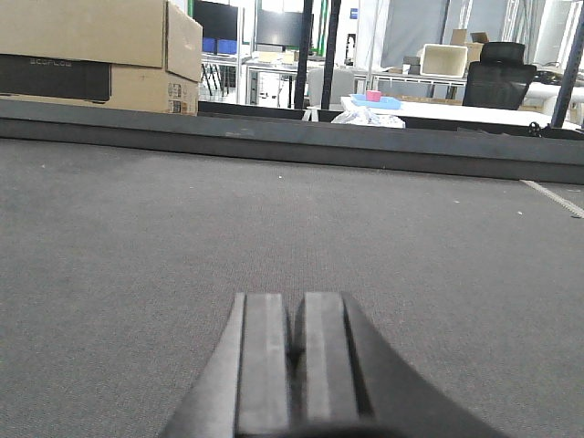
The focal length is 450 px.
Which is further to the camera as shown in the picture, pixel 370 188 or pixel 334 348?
pixel 370 188

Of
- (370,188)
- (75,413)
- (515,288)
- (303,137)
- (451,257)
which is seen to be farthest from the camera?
(303,137)

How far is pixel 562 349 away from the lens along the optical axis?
0.387 m

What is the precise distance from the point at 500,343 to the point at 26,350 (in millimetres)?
385

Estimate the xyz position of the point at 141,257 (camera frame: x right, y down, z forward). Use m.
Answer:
(-0.164, 0.059, 0.508)

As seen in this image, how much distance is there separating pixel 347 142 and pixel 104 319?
64.2 centimetres

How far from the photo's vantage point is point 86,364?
0.339 metres

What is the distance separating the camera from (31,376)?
1.067 feet

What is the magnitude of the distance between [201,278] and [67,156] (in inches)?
22.56

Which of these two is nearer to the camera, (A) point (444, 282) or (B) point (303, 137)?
(A) point (444, 282)

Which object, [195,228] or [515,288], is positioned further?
[195,228]

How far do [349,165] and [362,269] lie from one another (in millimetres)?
466

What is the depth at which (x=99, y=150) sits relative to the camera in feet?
3.113

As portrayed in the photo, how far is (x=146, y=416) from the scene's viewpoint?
0.967ft

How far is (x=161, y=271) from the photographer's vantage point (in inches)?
18.92

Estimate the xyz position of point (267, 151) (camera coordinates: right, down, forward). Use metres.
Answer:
(-0.044, -0.111, 0.941)

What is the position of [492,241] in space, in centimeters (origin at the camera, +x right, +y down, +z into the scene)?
(26.9, 4.8, 60.1)

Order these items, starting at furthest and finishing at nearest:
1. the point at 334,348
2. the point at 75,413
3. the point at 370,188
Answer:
the point at 370,188 > the point at 75,413 > the point at 334,348

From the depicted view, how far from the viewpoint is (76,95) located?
0.958m

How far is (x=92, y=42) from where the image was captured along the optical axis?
35.83 inches

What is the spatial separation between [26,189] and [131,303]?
40.0cm

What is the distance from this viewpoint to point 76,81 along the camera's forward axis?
0.939 m
